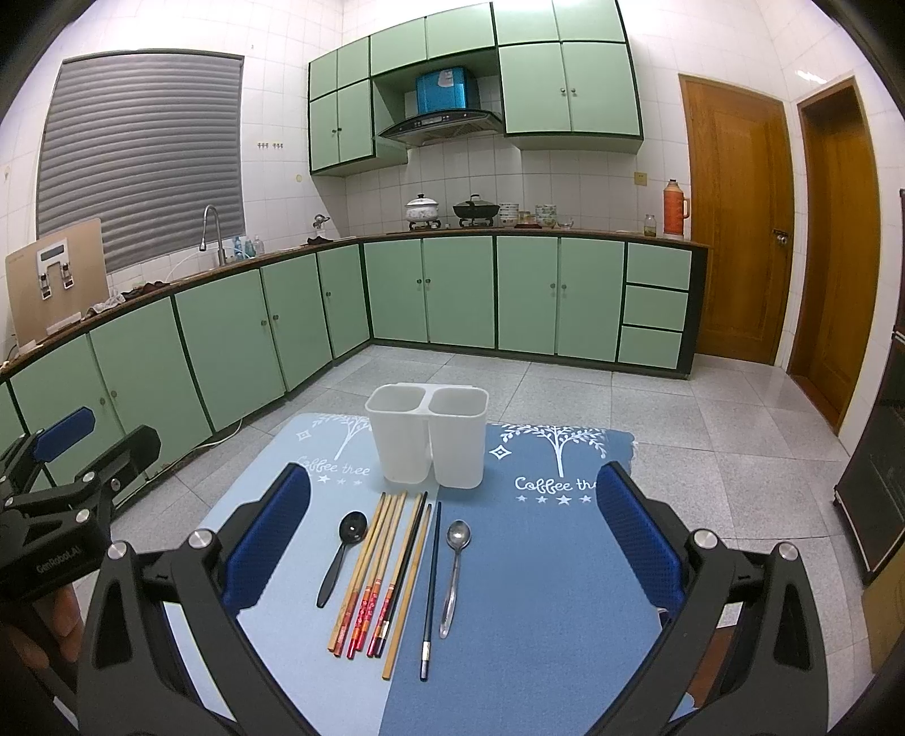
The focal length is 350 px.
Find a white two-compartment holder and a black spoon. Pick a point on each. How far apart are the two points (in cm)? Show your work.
White two-compartment holder: pixel (419, 423), depth ~ 42.1 cm
Black spoon: pixel (353, 525), depth ~ 38.7 cm
Offset in the image plane ~ 15.0 cm
Depth offset = 42.1 - 38.7 = 3.4 cm
Straight-line distance = sqrt(offset in the image plane**2 + depth offset**2) = sqrt(15.0**2 + 3.4**2) = 15.4 cm
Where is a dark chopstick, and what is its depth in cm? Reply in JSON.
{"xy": [431, 583], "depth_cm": 31.6}
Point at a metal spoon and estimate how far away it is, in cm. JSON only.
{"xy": [457, 535], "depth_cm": 37.6}
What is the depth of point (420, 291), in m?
2.202
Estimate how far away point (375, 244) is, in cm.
218.0
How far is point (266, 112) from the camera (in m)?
1.692
